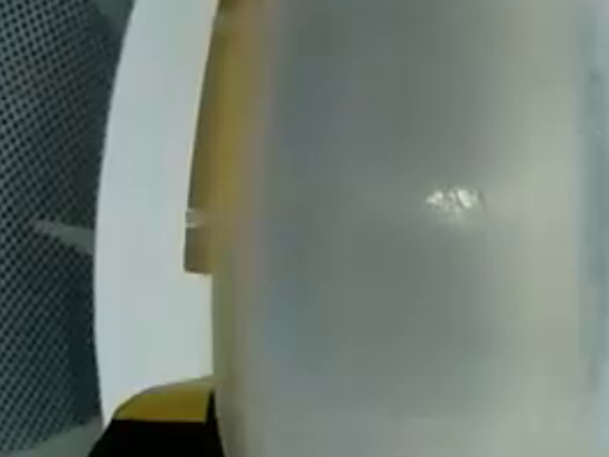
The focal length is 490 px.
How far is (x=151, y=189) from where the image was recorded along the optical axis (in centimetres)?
18.1

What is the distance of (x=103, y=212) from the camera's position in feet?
0.607

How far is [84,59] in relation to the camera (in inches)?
7.67

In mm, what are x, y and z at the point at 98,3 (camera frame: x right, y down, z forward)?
(-100, -92, 193)

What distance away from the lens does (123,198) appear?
18.3 cm

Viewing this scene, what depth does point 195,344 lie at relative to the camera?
0.571 feet

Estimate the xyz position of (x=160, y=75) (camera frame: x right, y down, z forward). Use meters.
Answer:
(-0.060, -0.056, 0.183)

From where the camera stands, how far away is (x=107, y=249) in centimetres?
18.4

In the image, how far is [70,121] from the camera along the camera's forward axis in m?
0.197

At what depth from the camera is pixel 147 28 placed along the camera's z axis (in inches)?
7.34

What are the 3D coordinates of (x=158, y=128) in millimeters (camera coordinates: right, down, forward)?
(-58, -35, 181)

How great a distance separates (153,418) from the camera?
0.094 m
